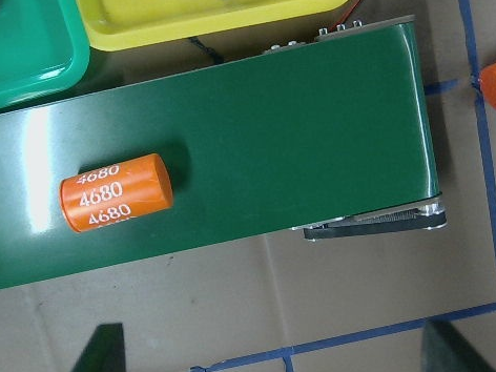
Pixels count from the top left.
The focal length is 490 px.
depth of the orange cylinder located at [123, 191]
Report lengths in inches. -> roughly 15.3 in
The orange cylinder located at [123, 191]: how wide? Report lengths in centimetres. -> roughly 4.7 cm
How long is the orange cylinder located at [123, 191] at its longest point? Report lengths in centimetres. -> roughly 8.8 cm
